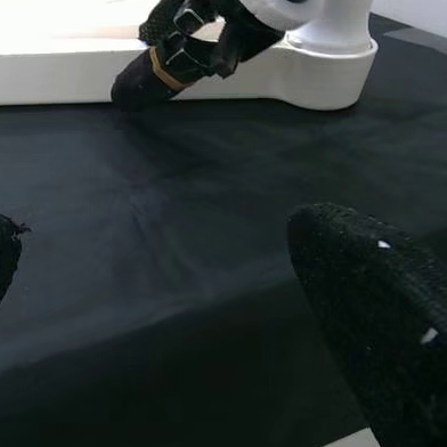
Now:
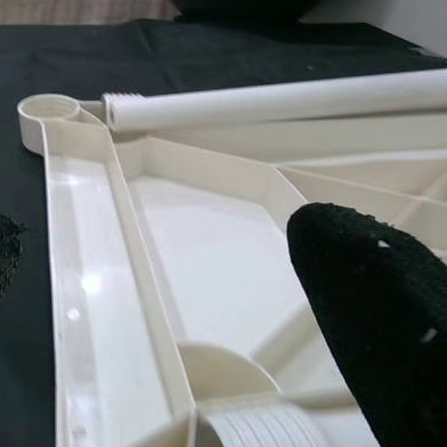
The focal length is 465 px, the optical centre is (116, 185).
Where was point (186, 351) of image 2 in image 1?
out of view
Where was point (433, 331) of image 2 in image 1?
on the gripper
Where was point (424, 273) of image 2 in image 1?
on the gripper
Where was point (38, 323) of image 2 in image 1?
out of view
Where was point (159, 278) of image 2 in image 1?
out of view
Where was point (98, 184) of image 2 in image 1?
out of view
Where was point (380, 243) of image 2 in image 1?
on the gripper
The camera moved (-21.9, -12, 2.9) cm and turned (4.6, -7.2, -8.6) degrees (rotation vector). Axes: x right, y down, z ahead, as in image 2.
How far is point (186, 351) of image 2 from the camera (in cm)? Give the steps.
Same point in image 1: out of view, so can't triangulate
Depth ≈ 20.2 cm
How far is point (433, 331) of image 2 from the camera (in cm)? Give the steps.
Same point in image 1: it moves with the camera, so can't triangulate
Depth ≈ 6.2 cm
